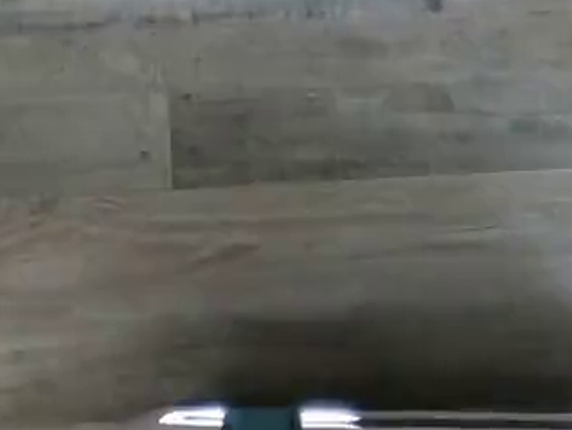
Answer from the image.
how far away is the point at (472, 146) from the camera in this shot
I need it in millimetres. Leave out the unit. 918
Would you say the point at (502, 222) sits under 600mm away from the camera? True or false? False
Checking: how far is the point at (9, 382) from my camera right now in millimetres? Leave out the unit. 954
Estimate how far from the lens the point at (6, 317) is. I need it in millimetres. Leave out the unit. 958
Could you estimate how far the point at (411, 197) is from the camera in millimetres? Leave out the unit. 922
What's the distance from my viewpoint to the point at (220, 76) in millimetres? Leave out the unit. 943
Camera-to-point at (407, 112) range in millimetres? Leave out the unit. 925
